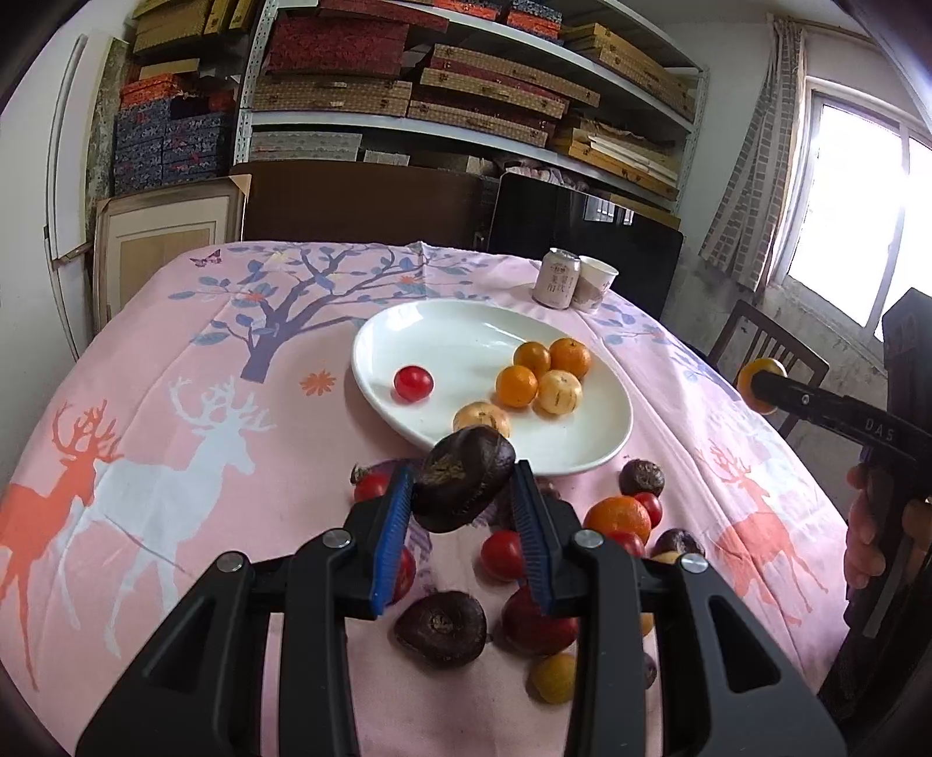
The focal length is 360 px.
The width across the red tomato works out to three centimetres.
The estimated width of the dark brown fruit is three centimetres.
As for the white plate and the red tomato, the farther away is the white plate.
Measured along its longest side, the dark brown fruit is about four centimetres.
